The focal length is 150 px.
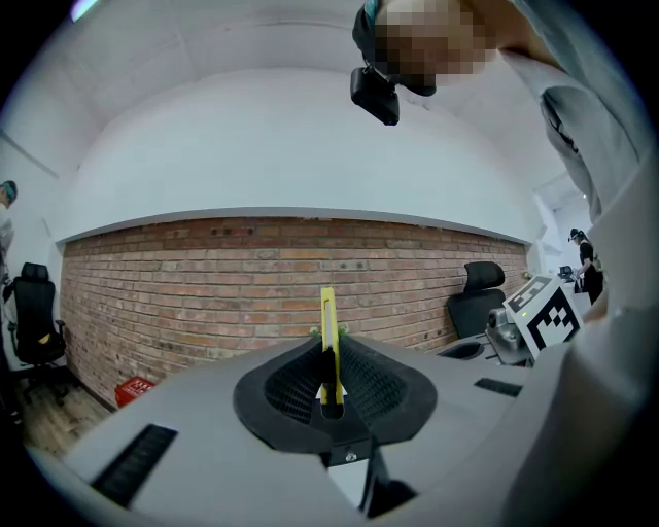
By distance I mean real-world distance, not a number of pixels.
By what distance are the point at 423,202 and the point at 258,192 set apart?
0.871 metres

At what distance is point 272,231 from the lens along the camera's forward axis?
74.8 cm

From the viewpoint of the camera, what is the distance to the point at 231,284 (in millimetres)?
667

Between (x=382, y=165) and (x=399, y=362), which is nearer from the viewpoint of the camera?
(x=399, y=362)

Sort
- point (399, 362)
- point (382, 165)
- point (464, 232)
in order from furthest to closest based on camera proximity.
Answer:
point (464, 232) → point (382, 165) → point (399, 362)

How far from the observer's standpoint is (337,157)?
725 mm

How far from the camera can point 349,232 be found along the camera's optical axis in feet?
2.693

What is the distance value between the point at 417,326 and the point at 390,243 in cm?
51.1

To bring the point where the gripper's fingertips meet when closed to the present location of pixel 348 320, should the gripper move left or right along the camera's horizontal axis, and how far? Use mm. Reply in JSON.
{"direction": "right", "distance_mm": 82}

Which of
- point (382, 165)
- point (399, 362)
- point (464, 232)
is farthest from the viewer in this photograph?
point (464, 232)

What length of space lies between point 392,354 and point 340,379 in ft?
0.174

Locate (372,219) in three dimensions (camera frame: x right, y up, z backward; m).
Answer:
(0.223, 0.227, -0.793)

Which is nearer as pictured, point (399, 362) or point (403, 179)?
point (399, 362)

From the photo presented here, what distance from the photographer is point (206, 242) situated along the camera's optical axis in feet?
2.221

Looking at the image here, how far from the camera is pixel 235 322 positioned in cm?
63.7

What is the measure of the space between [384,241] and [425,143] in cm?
86.8

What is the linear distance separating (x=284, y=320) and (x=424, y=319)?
2.573ft

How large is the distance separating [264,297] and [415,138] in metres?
1.432

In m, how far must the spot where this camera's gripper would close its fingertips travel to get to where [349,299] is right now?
0.662

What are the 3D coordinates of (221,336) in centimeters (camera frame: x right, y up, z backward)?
(-51.8, -35.4, -61.4)

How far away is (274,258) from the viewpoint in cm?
72.5

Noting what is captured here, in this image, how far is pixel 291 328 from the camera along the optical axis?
2.223ft

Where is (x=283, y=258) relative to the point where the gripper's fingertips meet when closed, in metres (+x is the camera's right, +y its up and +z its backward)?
(-0.233, 0.070, -0.623)

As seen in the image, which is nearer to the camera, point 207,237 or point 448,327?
point 207,237

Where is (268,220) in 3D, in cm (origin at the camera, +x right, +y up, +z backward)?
(-31.9, 21.5, -75.4)

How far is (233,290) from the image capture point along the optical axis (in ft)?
2.174

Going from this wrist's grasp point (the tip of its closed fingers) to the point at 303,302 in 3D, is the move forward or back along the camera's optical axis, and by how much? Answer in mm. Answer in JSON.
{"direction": "forward", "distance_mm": 601}
